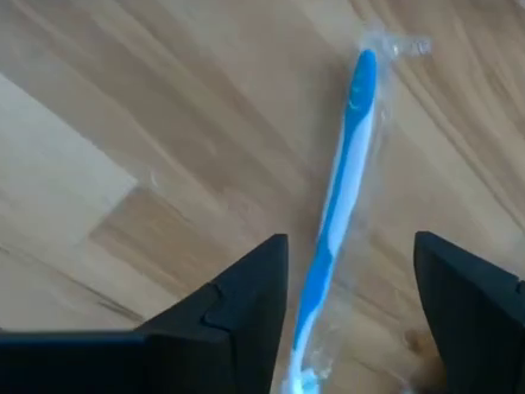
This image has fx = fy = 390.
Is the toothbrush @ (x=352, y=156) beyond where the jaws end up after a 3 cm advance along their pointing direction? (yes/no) yes
